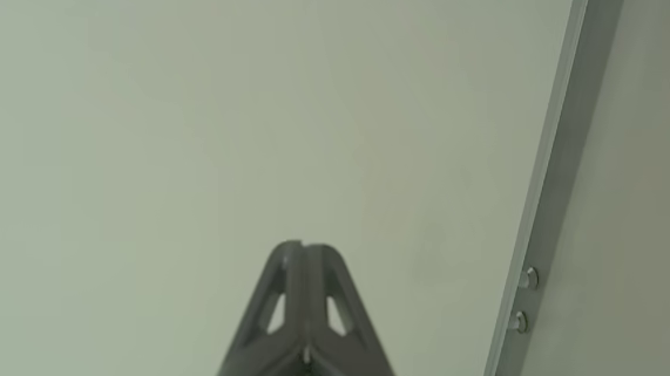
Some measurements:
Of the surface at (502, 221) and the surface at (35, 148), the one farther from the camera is the surface at (502, 221).
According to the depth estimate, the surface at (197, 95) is 66.8 cm from the camera.
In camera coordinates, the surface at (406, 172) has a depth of 77.6 cm.
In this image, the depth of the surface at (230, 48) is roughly 65.4 cm.
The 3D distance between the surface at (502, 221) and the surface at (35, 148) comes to 63.0 cm.
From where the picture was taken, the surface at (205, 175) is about 71.1 cm away.
